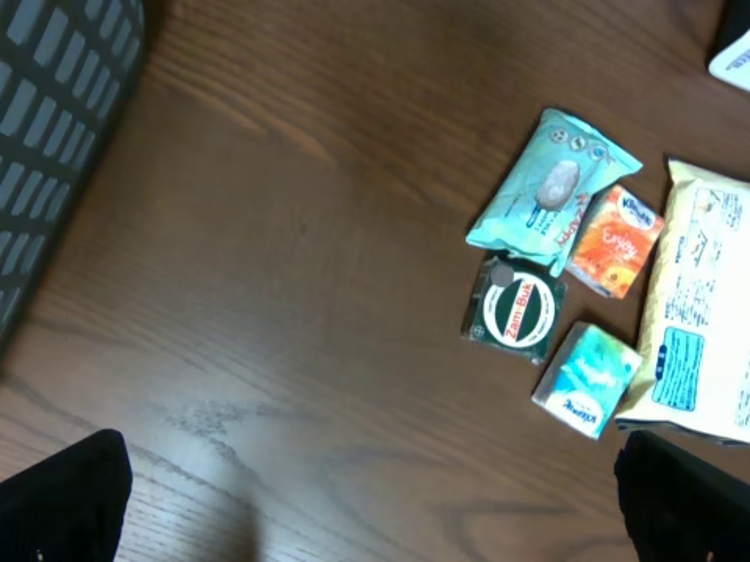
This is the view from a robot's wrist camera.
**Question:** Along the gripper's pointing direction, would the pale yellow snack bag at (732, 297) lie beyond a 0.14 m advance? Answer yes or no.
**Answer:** Yes

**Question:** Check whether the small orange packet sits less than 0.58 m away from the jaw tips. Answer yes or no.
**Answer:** Yes

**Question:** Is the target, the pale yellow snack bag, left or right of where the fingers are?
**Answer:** right

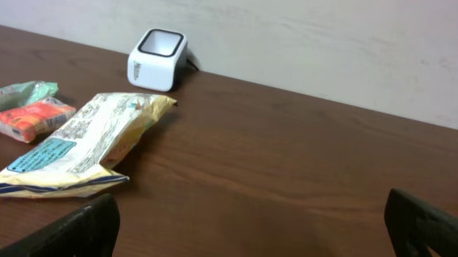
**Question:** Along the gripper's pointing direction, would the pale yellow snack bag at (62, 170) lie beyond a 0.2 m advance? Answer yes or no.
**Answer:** No

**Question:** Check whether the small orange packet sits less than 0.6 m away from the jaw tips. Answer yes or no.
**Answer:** Yes

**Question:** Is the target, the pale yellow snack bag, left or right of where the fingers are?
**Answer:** left

